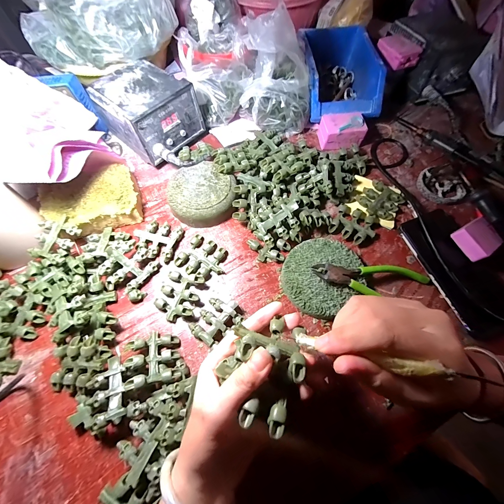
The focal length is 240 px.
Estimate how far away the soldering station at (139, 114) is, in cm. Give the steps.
Edge pixels: (123, 66), (177, 152)
Real span ≈ 16.7 cm
Apparent span = sqrt((177 - 123)^2 + (152 - 66)^2) = 102 px
Depth = focal length * real span / apparent span = 240 * 16.7 / 102 = 39.3 cm
